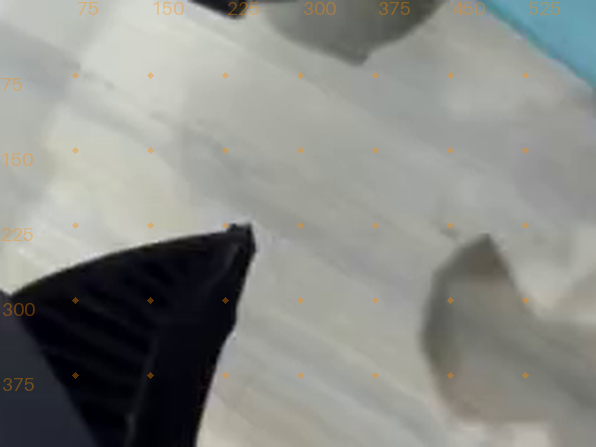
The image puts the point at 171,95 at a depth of 434 mm.
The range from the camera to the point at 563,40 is 325 mm.
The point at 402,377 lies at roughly 393 mm from the camera.
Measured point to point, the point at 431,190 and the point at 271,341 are 102 mm apart.
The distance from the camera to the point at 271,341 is 417 mm.
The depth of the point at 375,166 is 396 mm.
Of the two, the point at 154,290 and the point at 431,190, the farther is the point at 431,190.
